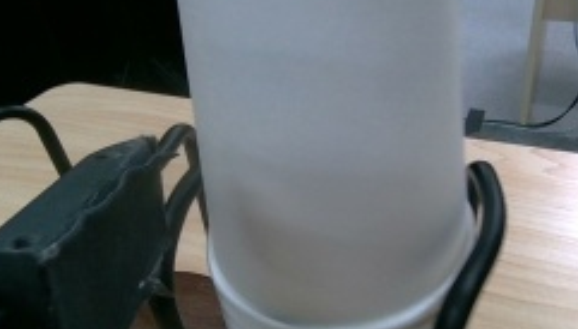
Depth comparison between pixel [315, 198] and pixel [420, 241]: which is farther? pixel [420, 241]
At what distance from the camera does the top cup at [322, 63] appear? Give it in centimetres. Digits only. 9.1
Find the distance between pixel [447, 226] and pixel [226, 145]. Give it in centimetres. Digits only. 5.7
